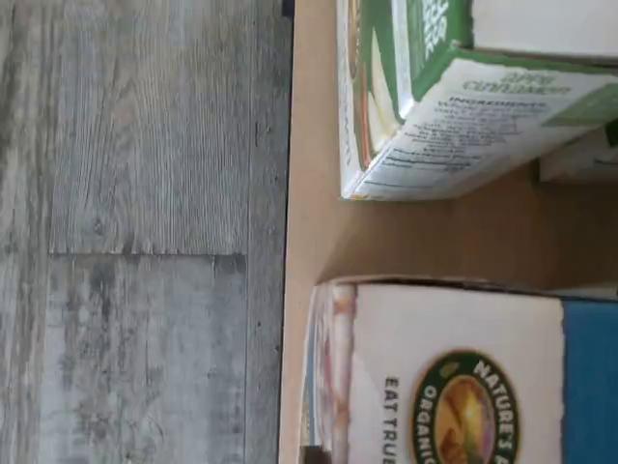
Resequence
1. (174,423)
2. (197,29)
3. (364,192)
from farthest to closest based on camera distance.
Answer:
(197,29) → (174,423) → (364,192)

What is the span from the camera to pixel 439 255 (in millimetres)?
322

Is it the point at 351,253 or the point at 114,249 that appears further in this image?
the point at 114,249

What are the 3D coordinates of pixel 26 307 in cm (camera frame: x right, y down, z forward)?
(-19.2, 4.3, 38.8)

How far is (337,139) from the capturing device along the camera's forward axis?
1.070 ft

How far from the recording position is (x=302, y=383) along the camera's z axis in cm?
30.8

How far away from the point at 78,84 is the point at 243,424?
0.26 m

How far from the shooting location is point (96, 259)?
1.288ft

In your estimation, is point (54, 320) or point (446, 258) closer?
point (446, 258)

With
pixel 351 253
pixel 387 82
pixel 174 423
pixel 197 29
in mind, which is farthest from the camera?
pixel 197 29

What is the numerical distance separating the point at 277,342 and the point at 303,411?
106 millimetres

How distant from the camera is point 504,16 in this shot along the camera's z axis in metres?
0.12

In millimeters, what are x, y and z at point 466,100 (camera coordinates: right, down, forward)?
(38, -36, 149)

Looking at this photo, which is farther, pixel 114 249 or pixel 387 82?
pixel 114 249

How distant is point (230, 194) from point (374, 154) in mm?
198

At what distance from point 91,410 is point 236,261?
13.4 cm

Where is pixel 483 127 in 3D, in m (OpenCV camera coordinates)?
(0.049, -0.034, 0.171)

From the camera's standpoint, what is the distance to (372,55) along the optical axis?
207mm

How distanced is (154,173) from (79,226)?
2.41 inches

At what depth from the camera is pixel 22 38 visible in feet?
1.33

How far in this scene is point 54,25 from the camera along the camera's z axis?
40.8 centimetres

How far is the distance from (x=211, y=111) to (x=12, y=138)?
0.447ft

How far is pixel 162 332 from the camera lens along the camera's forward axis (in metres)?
0.39
